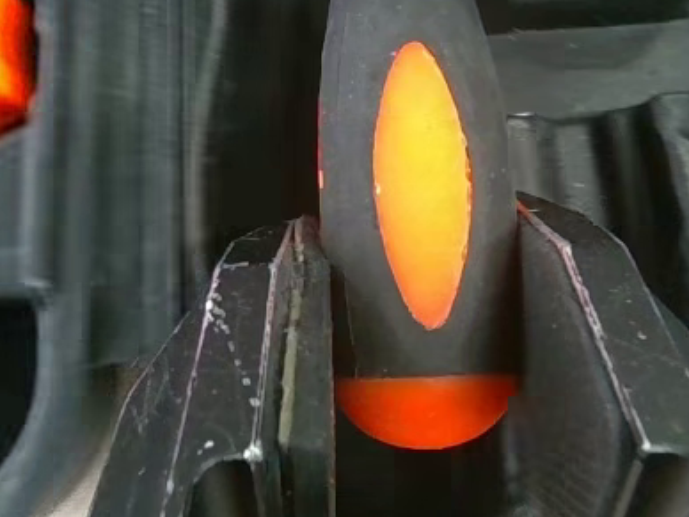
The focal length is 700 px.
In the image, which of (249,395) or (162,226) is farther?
(162,226)

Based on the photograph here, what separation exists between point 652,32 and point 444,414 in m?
0.08

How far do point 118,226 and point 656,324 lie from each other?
0.214 ft

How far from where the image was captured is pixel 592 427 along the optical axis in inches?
2.50

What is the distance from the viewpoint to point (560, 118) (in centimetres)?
11.6

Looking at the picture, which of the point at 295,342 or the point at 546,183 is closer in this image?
the point at 295,342

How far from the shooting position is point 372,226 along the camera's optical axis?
82 mm

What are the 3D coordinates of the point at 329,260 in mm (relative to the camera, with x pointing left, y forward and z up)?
(2, 84, 0)

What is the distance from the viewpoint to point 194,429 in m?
0.06

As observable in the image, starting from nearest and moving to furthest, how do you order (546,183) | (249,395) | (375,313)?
1. (249,395)
2. (375,313)
3. (546,183)

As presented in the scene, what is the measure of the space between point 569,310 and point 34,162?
2.65 inches

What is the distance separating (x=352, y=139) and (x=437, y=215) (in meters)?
0.01

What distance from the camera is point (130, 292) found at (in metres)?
0.09

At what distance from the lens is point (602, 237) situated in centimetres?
7.8

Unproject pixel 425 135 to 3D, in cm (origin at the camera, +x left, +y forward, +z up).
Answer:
(-1.0, 8.3, 1.5)

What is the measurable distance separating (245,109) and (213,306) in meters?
0.05

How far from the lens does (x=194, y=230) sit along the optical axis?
9.7 cm

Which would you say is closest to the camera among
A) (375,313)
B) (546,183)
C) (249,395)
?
(249,395)

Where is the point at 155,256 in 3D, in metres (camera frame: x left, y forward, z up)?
(0.026, 0.094, 0.000)

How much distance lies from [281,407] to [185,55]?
6.2 cm

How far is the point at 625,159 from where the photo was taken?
11.0cm

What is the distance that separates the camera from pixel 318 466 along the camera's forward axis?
6.1cm

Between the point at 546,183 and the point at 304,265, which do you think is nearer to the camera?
the point at 304,265
